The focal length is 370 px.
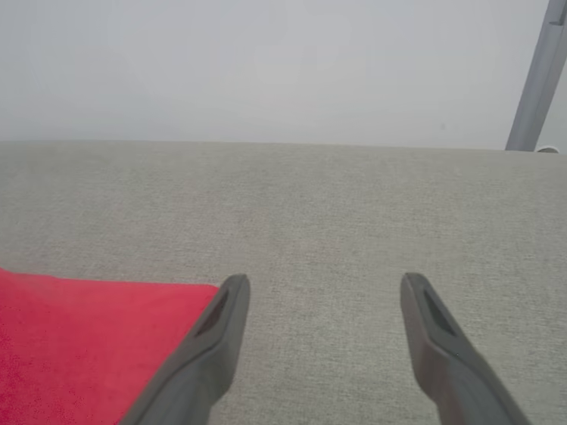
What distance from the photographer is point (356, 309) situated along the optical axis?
0.231 m

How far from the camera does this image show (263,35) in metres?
0.532

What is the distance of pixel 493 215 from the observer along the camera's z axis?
0.293 metres

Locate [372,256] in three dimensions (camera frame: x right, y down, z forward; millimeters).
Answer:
(65, 32, 265)

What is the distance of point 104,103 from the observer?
2.064 ft

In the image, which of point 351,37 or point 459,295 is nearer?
point 459,295

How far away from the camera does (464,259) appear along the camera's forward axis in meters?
0.255

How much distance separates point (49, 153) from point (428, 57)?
504mm

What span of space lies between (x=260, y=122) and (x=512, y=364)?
19.91 inches

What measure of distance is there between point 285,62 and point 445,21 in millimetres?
227

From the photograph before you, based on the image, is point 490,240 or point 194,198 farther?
point 194,198

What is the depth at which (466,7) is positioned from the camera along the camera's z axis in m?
0.469

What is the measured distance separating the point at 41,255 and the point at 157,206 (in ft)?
0.304

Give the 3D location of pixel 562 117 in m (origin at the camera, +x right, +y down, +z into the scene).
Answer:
(0.436, -0.149, 0.545)

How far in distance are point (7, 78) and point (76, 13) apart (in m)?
0.179

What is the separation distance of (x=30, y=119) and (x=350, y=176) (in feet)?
1.943

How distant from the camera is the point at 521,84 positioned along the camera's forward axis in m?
0.514

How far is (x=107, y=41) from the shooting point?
1.859ft

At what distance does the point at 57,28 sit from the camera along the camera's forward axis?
563mm

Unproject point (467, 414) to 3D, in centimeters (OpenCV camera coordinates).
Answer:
(3.2, 3.6, 6.1)

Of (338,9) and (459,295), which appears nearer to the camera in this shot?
(459,295)

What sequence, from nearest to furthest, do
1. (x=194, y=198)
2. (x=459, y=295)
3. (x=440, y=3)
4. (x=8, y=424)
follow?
(x=8, y=424) → (x=459, y=295) → (x=194, y=198) → (x=440, y=3)

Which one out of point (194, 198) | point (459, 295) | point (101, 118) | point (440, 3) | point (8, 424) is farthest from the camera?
point (101, 118)
